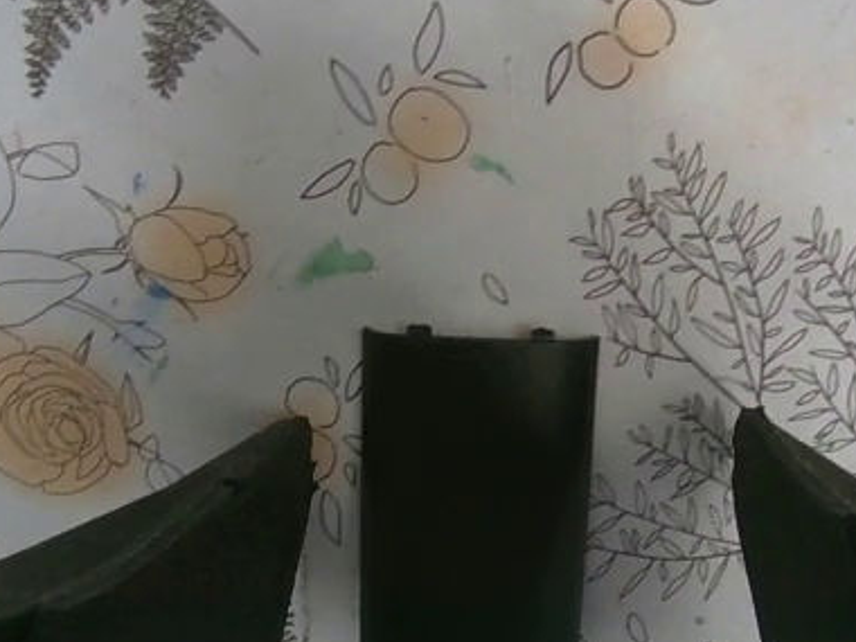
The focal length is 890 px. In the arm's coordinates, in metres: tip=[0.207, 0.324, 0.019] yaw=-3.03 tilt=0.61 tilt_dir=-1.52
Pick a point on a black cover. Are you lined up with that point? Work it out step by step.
Black cover: at (476, 422)
Spot straight below the gripper: (522, 439)
Offset right in the image ≈ -0.008 m
Offset up in the image ≈ 0.004 m
Image right, in the arm's axes = (cos(yaw), sin(yaw)) = (cos(-3.03), sin(-3.03)) = (-0.994, -0.111)
Image up, in the arm's axes = (-sin(yaw), cos(yaw)) = (0.111, -0.994)
Move = offset right * image right + offset up * image up = -0.008 * (-0.994, -0.111) + 0.004 * (0.111, -0.994) = (0.008, -0.003) m
New position = tip + move = (0.207, 0.324) + (0.008, -0.003) = (0.215, 0.321) m
Distance to move = sqrt(0.008^2 + (-0.003)^2) = 0.009 m
Lined up (within 0.02 m)? 0.009 < 0.02, so yes
